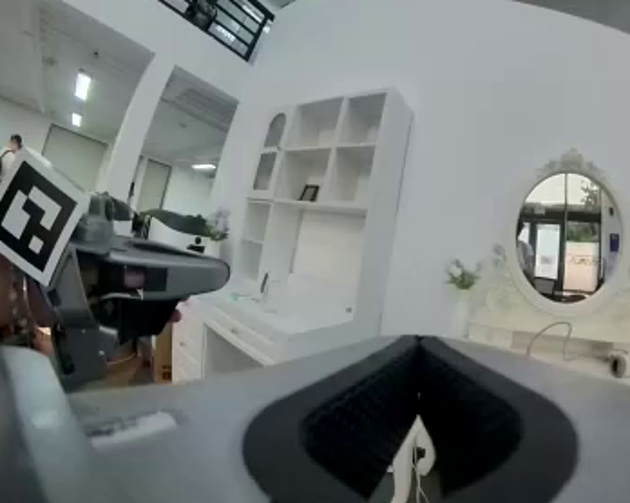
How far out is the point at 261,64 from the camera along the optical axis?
263.0cm

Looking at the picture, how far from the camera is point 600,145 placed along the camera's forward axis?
0.659 meters

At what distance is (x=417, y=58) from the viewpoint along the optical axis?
134.1cm

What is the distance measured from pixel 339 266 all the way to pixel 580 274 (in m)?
1.200

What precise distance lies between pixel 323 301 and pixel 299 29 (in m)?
2.572

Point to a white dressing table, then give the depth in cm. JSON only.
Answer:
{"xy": [601, 368], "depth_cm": 56.7}

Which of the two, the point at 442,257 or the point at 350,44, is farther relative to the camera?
the point at 350,44

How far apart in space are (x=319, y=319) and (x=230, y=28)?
358.9cm

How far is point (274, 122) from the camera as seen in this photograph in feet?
5.924

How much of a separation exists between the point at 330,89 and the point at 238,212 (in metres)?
1.239

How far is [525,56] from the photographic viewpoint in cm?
87.6

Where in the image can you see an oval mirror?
(571,237)

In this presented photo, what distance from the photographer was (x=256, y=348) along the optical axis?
1.088m

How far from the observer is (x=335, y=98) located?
143.3 centimetres

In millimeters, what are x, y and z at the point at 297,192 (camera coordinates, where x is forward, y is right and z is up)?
(1780, -118, 369)

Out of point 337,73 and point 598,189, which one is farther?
point 337,73

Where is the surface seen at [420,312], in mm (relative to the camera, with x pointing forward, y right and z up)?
(1237, 480, -302)

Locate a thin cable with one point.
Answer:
(565, 328)

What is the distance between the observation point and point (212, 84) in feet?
8.680

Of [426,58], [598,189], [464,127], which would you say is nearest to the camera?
[598,189]
